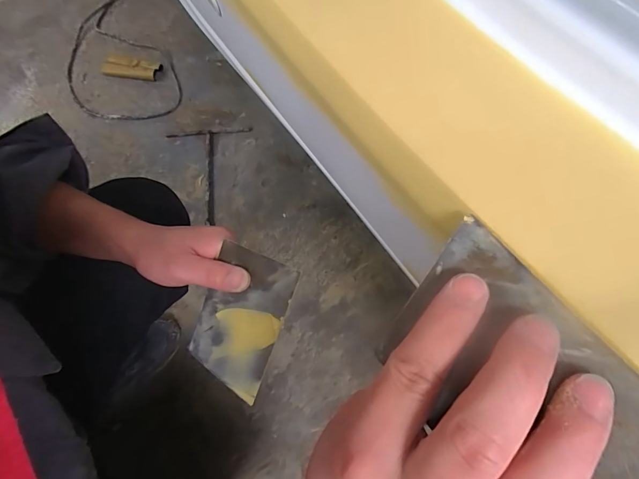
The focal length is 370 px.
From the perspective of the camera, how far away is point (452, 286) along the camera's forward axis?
15.2cm

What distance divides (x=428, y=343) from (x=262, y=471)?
24.33 inches

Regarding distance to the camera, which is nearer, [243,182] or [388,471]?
[388,471]

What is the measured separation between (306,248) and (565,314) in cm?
66.5

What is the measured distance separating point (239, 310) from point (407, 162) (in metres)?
0.207

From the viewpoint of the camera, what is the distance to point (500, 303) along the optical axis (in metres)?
0.154

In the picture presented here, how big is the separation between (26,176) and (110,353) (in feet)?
1.117

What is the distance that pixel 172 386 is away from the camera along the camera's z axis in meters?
0.668

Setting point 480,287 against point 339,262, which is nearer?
point 480,287

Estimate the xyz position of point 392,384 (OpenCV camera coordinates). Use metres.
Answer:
(0.029, 0.058, 0.148)

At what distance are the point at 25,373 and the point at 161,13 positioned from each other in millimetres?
1198

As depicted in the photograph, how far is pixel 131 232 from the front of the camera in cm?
34.2

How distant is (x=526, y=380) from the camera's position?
4.92 inches

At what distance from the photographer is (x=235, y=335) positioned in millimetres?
327

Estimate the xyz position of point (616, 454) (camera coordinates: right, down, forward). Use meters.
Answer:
(0.106, 0.077, 0.133)

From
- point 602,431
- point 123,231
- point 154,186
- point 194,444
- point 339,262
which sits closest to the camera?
point 602,431

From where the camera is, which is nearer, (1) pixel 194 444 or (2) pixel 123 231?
(2) pixel 123 231

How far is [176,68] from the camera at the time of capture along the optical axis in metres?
1.034

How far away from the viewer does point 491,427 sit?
12.1 centimetres

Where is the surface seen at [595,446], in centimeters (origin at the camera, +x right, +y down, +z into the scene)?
(9.1, 6.8, 12.2)

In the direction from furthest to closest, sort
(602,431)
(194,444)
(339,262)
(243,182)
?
(243,182) → (339,262) → (194,444) → (602,431)

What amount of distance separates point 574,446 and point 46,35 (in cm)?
147.1

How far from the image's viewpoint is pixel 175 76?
101.9cm
